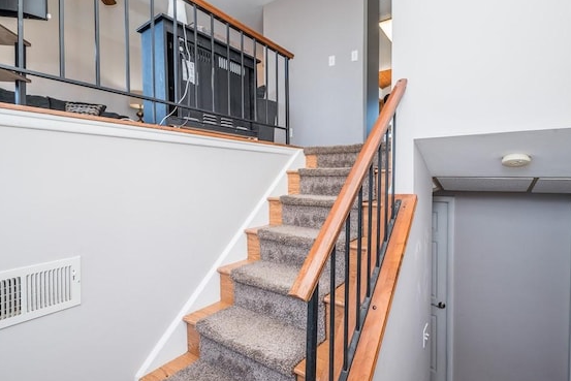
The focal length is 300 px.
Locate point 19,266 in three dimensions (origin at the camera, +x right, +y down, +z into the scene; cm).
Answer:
(-92, 26, 109)

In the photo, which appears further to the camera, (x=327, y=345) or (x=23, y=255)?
(x=327, y=345)

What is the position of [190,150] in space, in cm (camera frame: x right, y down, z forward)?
(-51, -22, 165)

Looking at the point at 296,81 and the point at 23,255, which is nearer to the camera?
the point at 23,255

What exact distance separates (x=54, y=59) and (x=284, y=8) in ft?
10.1

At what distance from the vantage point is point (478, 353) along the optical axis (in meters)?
2.94

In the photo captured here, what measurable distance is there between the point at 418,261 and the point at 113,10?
5280 mm

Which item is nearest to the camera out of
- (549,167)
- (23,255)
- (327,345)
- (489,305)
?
(23,255)

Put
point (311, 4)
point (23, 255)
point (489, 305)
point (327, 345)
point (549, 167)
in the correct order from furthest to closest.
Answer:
point (311, 4), point (489, 305), point (549, 167), point (327, 345), point (23, 255)

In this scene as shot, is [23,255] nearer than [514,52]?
Yes

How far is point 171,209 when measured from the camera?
5.13ft

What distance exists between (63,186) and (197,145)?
658 mm

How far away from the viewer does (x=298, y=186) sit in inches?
90.3

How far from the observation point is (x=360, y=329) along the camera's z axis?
1.22 m

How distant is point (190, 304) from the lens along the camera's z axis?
1.66 meters

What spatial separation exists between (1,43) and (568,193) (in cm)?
383

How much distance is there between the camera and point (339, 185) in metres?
2.06

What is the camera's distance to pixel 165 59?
1.78m

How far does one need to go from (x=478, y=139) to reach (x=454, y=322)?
2350 millimetres

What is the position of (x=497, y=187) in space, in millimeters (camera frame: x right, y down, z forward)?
(1751, -27, 2450)

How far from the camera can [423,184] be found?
197cm

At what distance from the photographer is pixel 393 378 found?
4.76 ft

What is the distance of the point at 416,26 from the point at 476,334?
2.91m
